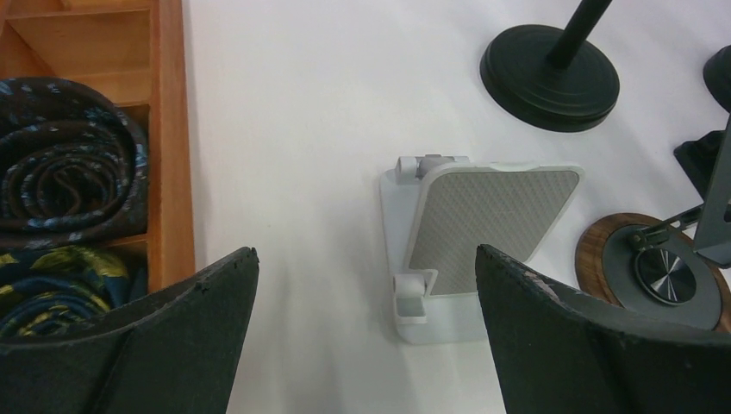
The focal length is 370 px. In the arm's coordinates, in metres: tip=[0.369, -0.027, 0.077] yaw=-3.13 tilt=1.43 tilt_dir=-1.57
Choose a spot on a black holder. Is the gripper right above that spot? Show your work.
Black holder: pixel (549, 75)
Where the gripper would land: (361, 305)
Gap right in the picture ≈ 0.147 m
Gap up in the picture ≈ 0.179 m
Picture right, in the arm's axes = (cos(yaw), sin(yaw)) = (cos(-3.13), sin(-3.13)) = (-1.000, -0.012)
Picture up, in the arm's axes = (-sin(yaw), cos(yaw)) = (0.012, -1.000)
Move = gap right · picture right + gap up · picture up = 0.147 · (-1.000, -0.012) + 0.179 · (0.012, -1.000) = (-0.145, -0.181) m
Target = tip + move = (0.369, -0.027) + (-0.145, -0.181) = (0.224, -0.208) m
Length of the move = √((-0.145)² + (-0.181)²) = 0.232 m
Lined up (within 0.02 m)? 0.232 ≥ 0.02, so no
